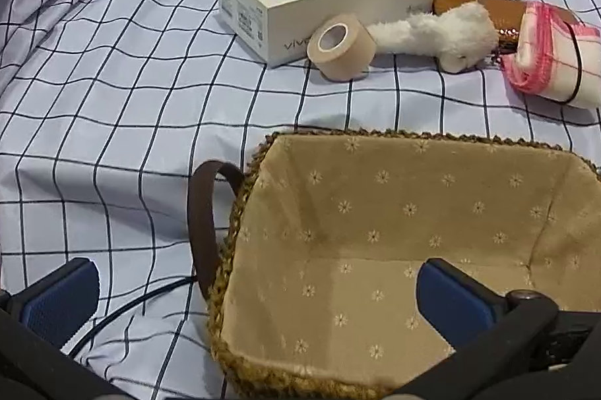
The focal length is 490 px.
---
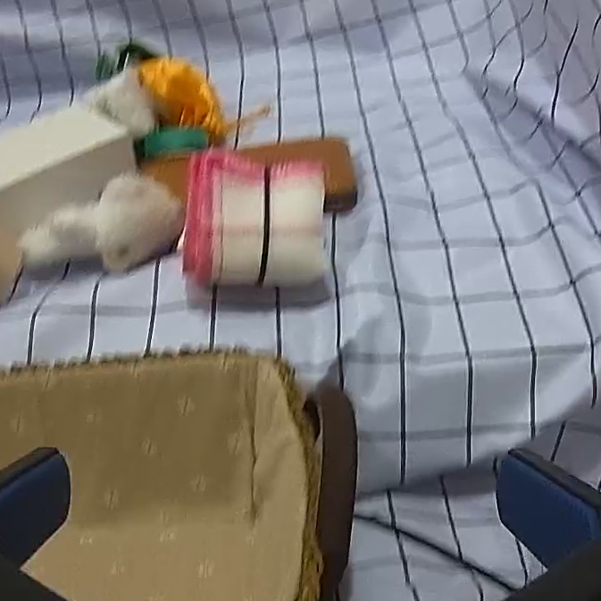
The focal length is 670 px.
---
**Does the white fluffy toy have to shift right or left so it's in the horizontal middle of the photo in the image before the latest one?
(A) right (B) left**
B

